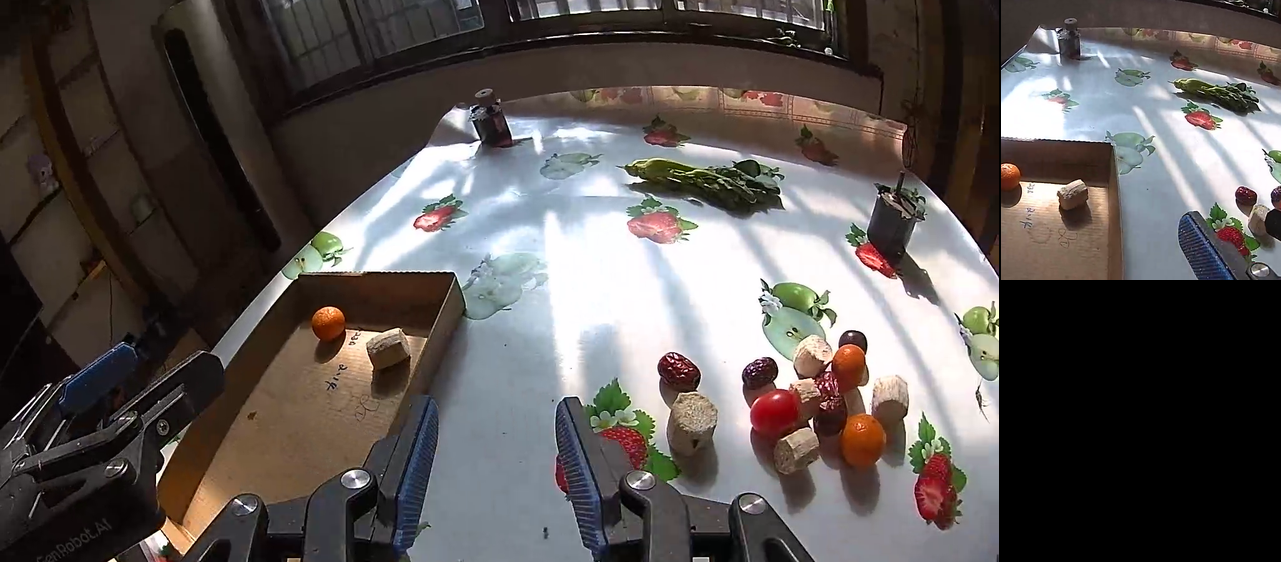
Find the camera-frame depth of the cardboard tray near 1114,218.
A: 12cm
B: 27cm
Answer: B
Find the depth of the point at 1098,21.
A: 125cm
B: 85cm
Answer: A
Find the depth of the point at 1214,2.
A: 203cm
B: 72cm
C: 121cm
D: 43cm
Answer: C
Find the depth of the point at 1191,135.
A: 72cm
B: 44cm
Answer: B
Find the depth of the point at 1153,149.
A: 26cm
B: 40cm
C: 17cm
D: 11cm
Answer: B
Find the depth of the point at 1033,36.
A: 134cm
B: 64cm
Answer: B
